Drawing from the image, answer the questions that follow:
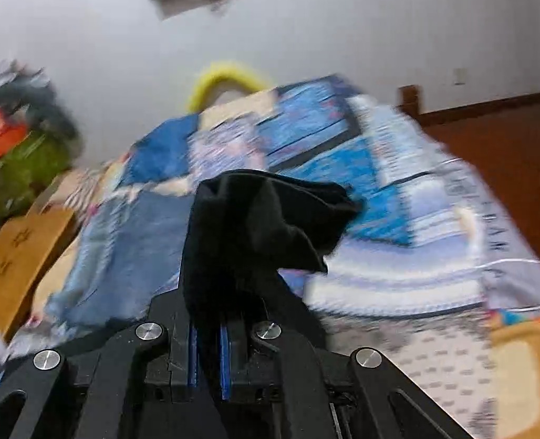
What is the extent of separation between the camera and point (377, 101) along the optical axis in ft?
5.041

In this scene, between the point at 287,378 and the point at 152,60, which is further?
the point at 152,60

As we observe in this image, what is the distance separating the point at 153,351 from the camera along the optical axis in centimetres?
7.3

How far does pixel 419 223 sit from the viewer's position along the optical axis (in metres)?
0.447

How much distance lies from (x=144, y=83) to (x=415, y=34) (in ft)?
4.556

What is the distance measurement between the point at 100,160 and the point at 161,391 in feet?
6.234

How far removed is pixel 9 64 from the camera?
1.154m

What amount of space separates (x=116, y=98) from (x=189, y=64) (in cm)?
43.3

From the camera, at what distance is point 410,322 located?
1.135 feet

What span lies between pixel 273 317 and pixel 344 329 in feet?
0.956

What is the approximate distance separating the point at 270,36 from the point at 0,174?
1.476 m

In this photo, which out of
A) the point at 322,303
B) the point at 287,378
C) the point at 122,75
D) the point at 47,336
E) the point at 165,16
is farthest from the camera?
the point at 122,75

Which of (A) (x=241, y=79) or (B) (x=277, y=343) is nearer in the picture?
(B) (x=277, y=343)

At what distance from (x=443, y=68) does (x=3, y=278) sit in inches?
79.87

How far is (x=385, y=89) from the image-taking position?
1498mm

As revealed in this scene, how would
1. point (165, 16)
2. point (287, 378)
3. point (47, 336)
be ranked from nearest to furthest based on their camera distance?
point (287, 378) < point (47, 336) < point (165, 16)

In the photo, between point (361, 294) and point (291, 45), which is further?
point (291, 45)

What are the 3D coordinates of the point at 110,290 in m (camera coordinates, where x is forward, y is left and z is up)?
(0.516, 0.275, -0.132)

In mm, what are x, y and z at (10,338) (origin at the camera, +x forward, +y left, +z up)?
(478, 512, -267)

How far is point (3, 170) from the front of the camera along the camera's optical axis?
1.164 meters

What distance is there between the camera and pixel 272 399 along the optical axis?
0.071 metres

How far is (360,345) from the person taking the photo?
0.332 m

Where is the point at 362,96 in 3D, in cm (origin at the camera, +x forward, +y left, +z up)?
(66.0, -21.2, 25.9)
